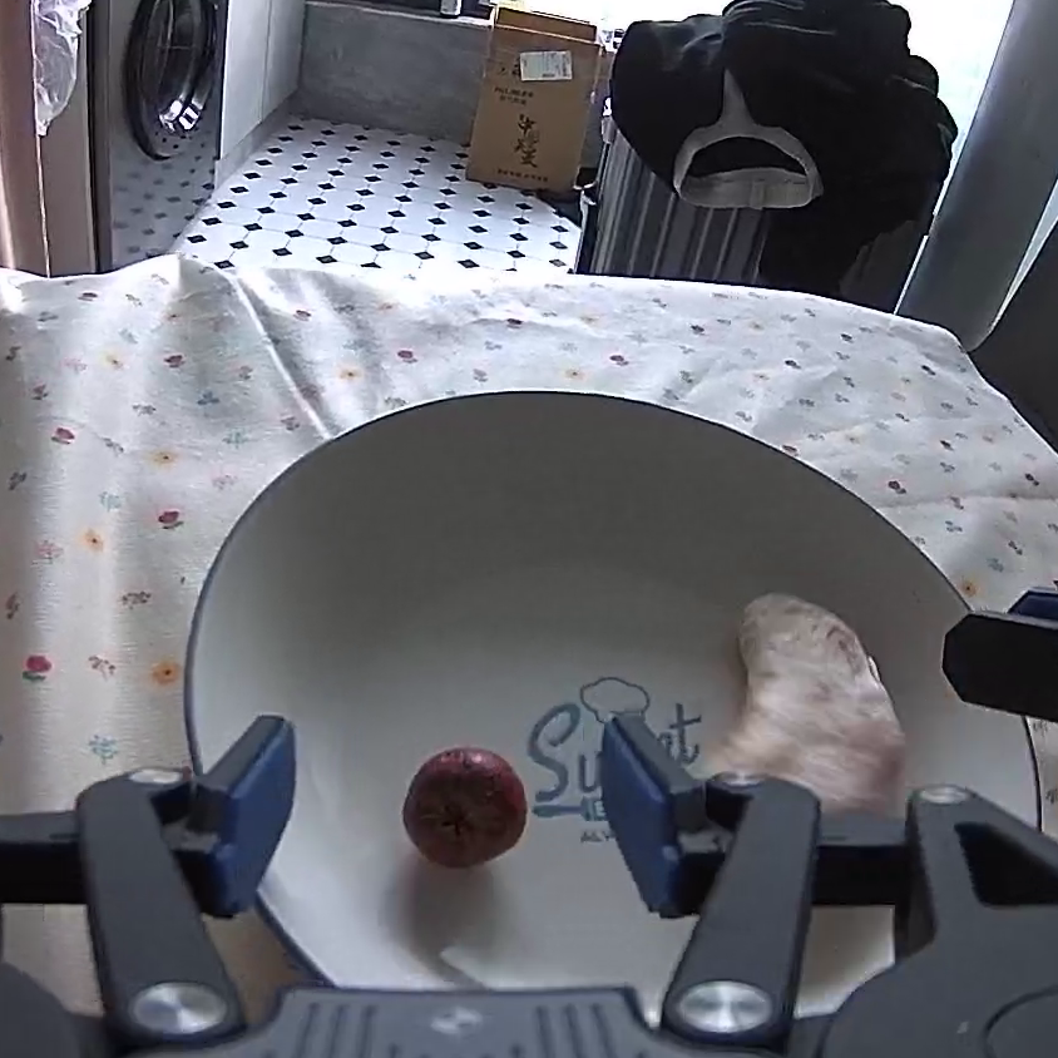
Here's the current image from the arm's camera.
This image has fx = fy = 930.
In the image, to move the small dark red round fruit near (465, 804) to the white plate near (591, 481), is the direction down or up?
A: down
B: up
B
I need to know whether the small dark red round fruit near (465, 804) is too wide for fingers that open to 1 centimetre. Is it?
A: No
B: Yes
B
